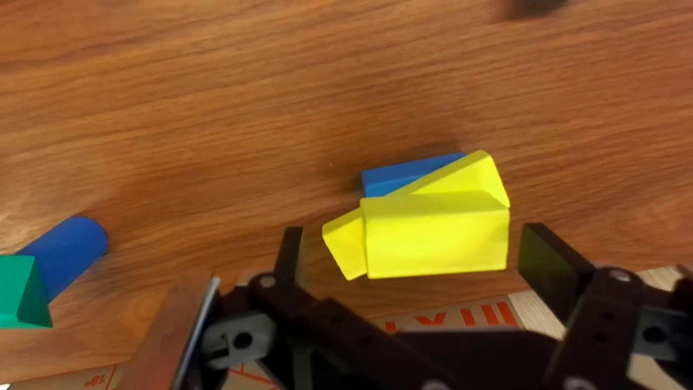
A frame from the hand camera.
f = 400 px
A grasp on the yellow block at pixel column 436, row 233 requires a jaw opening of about 1.4 inches.
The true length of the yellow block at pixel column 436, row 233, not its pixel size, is 2.3 inches.
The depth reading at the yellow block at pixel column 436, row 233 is 6.6 inches.
